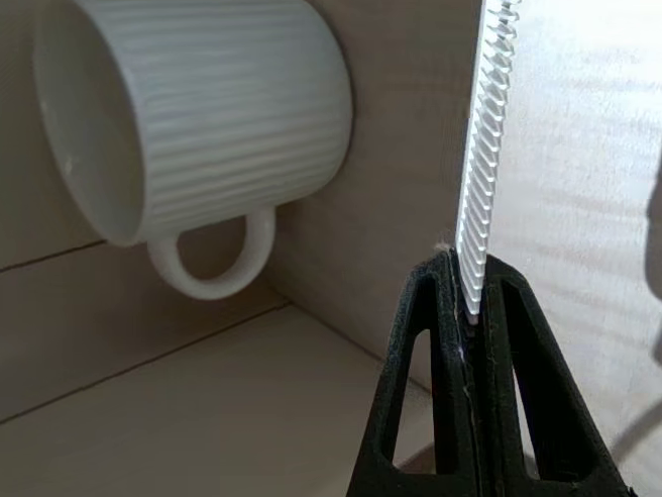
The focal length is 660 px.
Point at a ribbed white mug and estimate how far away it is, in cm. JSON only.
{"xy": [193, 115], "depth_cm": 22.6}
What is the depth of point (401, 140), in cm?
26.6
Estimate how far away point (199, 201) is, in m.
0.244
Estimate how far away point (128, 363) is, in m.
0.303
